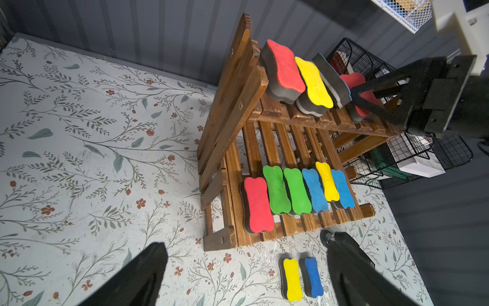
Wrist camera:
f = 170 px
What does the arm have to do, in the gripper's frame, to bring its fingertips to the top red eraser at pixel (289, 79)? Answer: Right: 4.5 cm, then up: 7.3 cm, then forward: 12.2 cm
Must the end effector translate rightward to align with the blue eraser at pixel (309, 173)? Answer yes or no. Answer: Yes
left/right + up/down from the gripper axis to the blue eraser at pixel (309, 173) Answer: Right: 11.4 cm, then down: 7.5 cm
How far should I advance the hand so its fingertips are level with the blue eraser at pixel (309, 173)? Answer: ~18.7 cm
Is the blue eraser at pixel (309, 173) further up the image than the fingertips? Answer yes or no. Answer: Yes
